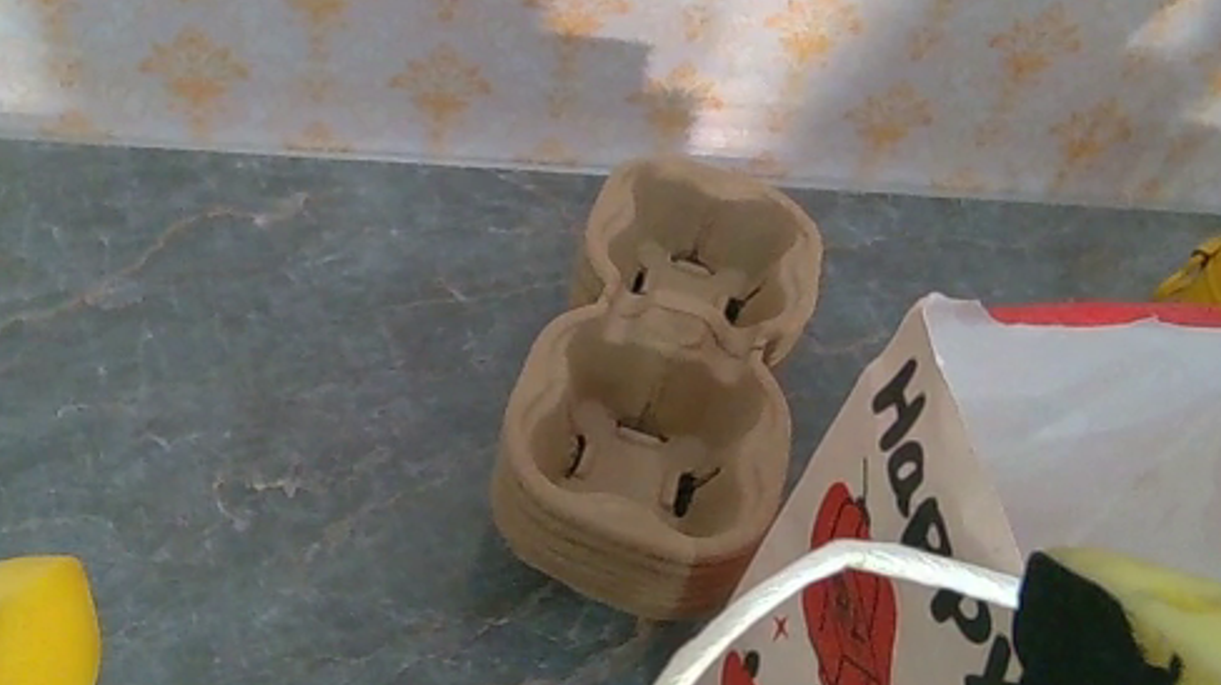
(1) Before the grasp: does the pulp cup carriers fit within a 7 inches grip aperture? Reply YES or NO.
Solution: YES
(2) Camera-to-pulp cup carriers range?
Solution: 16.3 inches
